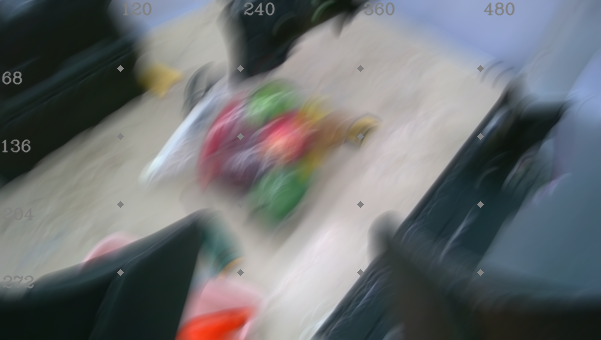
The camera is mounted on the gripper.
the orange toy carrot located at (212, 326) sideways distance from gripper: 10.3 cm left
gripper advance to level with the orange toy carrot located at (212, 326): 2.5 cm
